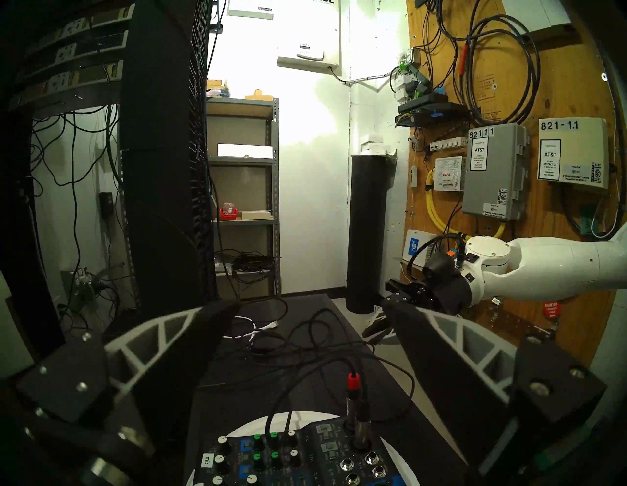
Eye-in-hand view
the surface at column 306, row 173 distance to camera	1862mm
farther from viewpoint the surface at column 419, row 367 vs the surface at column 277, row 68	the surface at column 277, row 68
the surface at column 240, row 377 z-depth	385mm
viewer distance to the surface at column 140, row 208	457mm
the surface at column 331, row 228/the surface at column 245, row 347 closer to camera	the surface at column 245, row 347
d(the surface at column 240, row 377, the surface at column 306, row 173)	1667mm
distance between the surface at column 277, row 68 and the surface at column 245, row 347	1902mm
